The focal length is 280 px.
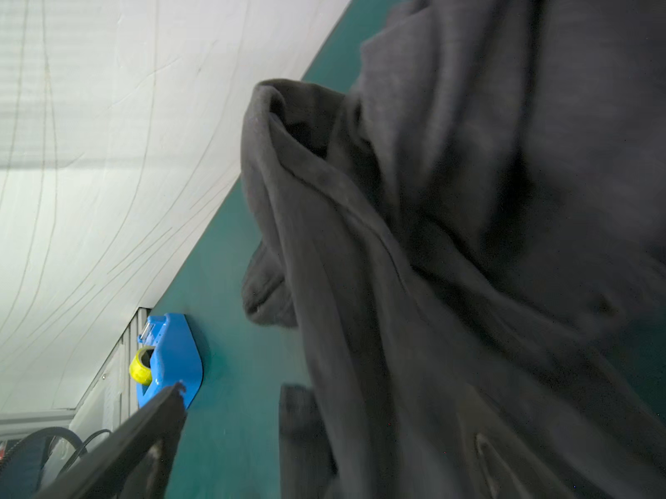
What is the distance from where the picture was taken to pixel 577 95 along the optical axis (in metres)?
0.104

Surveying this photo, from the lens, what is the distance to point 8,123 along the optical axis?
283 millimetres

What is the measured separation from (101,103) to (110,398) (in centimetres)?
47.3

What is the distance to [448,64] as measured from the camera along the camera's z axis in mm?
110

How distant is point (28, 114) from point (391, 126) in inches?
16.59

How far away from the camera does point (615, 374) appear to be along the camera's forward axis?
0.407 feet

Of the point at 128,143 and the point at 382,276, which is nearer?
the point at 382,276

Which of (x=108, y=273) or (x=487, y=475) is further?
(x=108, y=273)

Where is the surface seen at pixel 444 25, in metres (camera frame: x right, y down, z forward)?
(0.041, -0.079, 0.108)

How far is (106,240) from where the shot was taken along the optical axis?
0.408m

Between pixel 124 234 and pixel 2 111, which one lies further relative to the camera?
pixel 124 234

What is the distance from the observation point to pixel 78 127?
1.028 feet

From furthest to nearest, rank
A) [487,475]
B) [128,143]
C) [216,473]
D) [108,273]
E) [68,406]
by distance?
[68,406] > [108,273] > [128,143] > [216,473] > [487,475]

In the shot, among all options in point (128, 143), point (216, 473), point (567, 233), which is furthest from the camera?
point (128, 143)

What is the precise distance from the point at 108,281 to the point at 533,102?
58.8 cm

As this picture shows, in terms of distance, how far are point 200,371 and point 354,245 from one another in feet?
0.961

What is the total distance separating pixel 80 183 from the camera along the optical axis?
346 millimetres

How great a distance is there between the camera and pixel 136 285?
0.484 meters

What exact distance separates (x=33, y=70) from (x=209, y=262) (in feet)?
0.906

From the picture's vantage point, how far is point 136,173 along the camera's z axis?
37.1cm

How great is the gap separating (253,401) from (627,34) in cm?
30.8

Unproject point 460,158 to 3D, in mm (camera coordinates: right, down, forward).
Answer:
(55, -37, 127)

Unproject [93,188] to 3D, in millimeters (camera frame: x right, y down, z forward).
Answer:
(-334, -79, 358)
